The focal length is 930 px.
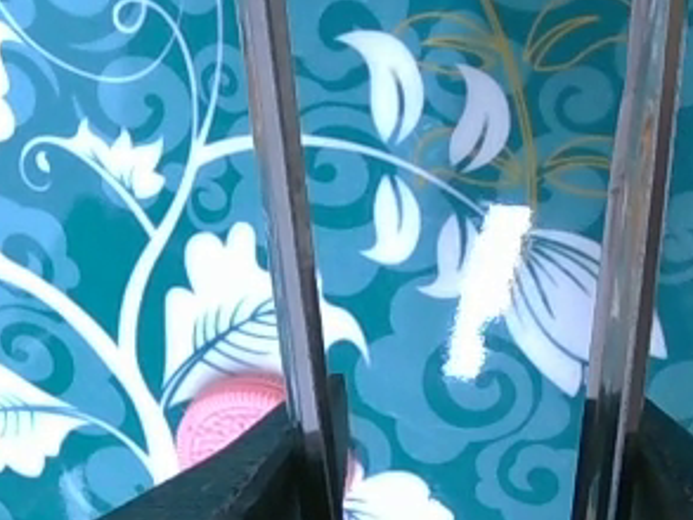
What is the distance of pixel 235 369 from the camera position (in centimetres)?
22.5

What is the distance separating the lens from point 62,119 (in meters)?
0.210

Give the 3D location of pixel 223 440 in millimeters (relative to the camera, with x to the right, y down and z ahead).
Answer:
(-29, 44, 226)

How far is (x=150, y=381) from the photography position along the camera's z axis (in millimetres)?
236

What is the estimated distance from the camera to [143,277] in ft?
0.728

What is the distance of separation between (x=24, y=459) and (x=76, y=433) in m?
0.023

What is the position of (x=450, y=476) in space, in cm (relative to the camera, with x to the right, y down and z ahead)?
(2.5, 5.2, 21.8)

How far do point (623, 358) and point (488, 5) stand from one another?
0.082m

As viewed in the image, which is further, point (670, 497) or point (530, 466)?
point (530, 466)

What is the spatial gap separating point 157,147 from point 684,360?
120 millimetres

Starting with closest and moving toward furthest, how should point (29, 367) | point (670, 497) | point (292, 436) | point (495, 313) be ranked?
point (670, 497), point (292, 436), point (495, 313), point (29, 367)

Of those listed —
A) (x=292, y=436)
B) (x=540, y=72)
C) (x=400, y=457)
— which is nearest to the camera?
(x=292, y=436)

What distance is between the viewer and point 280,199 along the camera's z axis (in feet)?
0.339

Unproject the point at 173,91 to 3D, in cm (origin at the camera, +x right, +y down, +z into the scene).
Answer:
(-3.5, -3.4, 19.8)

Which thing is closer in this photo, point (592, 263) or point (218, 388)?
point (592, 263)

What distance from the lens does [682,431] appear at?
0.344ft

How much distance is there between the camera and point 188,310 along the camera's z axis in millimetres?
222

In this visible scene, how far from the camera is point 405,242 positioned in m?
0.195

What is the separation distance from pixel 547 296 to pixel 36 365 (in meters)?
0.134

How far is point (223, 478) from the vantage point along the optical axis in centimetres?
9.7

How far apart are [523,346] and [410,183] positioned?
0.043 m

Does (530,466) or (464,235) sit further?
(530,466)
